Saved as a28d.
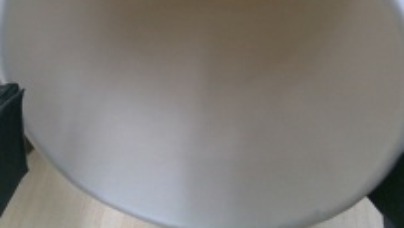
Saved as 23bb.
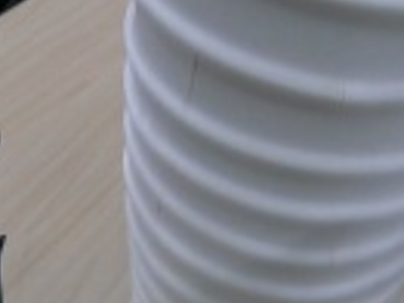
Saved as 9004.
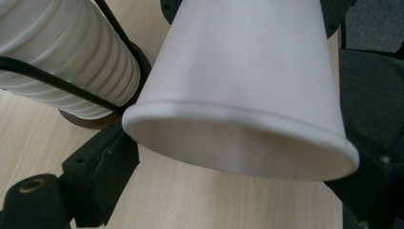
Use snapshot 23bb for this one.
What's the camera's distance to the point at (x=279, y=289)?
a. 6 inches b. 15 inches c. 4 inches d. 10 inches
a.
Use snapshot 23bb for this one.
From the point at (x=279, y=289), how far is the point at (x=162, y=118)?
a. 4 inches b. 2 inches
b.
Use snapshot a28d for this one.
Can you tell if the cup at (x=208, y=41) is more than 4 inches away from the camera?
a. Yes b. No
a.
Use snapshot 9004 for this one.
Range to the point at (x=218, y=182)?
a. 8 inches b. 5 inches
a.
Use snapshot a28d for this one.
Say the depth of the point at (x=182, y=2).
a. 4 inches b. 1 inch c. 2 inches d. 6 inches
d.
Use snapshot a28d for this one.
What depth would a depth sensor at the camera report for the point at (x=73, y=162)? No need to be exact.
4 inches
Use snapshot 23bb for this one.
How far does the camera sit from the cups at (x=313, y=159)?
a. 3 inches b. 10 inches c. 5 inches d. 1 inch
c.
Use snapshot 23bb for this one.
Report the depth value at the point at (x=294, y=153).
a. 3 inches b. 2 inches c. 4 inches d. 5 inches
d.
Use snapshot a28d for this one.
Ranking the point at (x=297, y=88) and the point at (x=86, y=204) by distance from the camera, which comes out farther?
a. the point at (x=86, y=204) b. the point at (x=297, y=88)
a.
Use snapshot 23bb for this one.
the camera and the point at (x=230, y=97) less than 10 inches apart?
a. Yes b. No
a.
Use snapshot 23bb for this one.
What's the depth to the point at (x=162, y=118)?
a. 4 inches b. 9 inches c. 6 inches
c.
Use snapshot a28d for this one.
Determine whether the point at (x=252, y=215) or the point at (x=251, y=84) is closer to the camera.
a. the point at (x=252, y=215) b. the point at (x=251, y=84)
a.
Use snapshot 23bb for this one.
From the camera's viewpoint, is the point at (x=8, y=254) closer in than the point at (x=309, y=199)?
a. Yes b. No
b.
